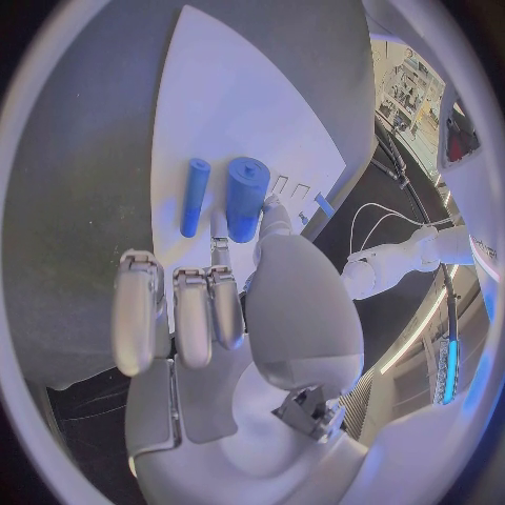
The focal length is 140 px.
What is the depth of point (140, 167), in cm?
6.7
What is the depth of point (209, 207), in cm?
12.5
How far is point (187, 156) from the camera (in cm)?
8.1
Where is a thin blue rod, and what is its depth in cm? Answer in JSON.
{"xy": [195, 196], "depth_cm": 9.0}
